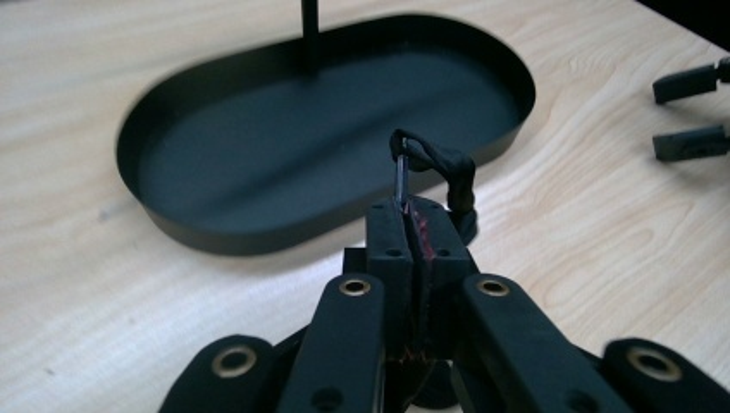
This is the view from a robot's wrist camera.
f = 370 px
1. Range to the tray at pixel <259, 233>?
Looks like 196mm.
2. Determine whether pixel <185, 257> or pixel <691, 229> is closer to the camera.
The nearer one is pixel <185, 257>.
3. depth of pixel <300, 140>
Around 268mm.
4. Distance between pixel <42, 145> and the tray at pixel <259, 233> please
They're about 180mm apart.
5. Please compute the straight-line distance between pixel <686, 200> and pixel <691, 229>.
They're about 27mm apart.
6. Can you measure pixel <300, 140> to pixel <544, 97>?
Straight line: 215mm.
